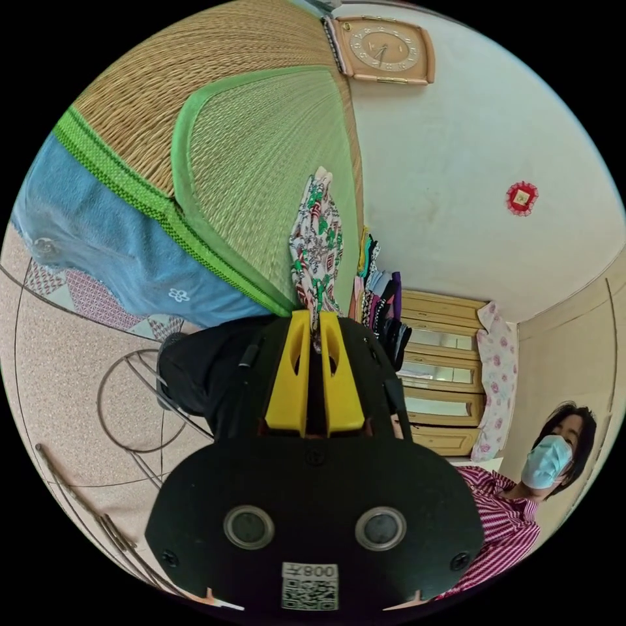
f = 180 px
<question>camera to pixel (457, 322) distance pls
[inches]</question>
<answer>76.1 in</answer>
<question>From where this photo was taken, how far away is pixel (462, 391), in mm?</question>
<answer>1699 mm</answer>
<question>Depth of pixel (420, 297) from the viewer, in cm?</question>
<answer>215.5 cm</answer>
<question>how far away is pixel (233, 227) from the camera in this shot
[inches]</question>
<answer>6.2 in</answer>
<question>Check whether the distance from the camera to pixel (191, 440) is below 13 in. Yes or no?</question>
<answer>no</answer>
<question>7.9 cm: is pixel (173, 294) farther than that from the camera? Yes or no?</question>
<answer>yes</answer>
